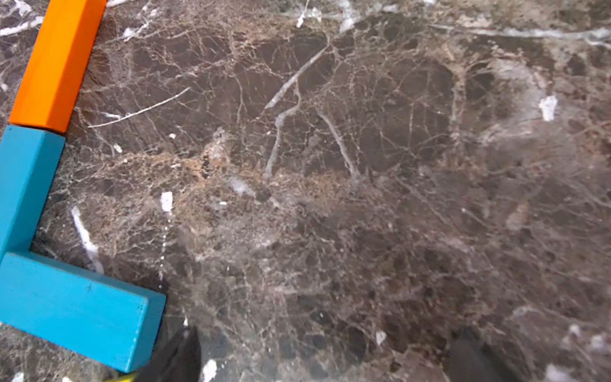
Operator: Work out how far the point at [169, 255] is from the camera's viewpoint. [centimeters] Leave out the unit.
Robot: 19.0
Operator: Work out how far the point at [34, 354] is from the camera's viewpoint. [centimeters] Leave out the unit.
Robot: 20.2
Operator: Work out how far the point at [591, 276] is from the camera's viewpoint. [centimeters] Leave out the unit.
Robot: 14.2
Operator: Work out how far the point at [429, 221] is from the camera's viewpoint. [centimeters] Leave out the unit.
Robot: 16.0
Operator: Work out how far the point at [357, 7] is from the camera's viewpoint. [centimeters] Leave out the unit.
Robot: 18.3
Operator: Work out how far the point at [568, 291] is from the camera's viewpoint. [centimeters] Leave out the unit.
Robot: 14.3
